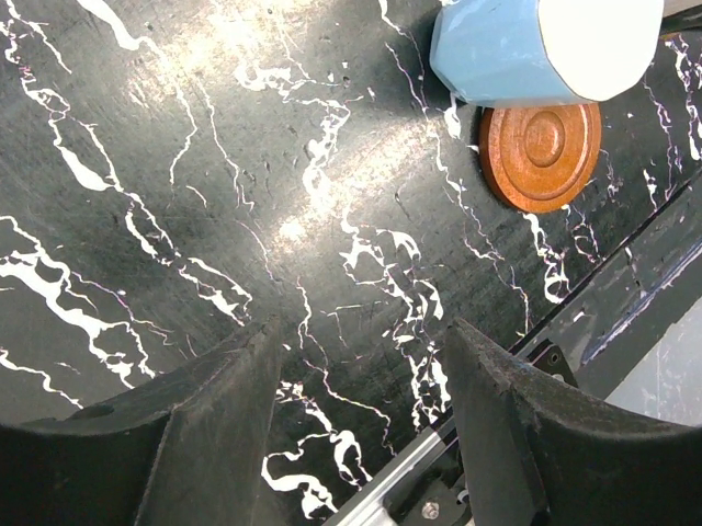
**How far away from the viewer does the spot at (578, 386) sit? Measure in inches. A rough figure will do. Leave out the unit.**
17

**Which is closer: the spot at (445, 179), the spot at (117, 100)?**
spot at (117, 100)

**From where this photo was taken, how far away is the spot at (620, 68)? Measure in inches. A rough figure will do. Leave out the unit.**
9

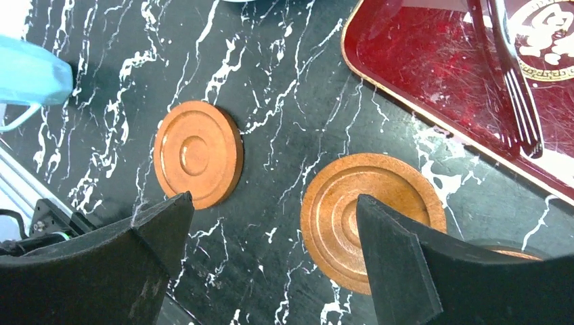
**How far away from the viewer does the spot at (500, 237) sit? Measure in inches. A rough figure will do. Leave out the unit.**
8

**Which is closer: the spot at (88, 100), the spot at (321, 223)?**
spot at (321, 223)

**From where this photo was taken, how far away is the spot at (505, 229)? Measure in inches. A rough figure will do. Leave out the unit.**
8

